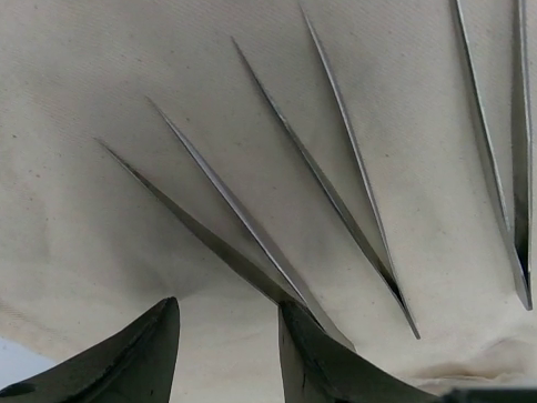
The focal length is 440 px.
How big is the sideways gap from the hand to the tweezers at (514, 230), and which way (centimeters)? Format: JSON Count right as positive.

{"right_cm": 9.2}

How much further along its pointing direction must the tool tip go to reach the level of the tweezers at (514, 230) (centimeters)? Format: JSON

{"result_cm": 1.5}

How far do the fingertips need to slide left or right to match up with the cloth sheet at (26, 238) (centimeters)? Format: JSON Use signs: + is right.

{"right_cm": -6.2}

What's the camera depth reading for the cloth sheet at (26, 238) (centimeters)? Format: JSON

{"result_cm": 13.3}

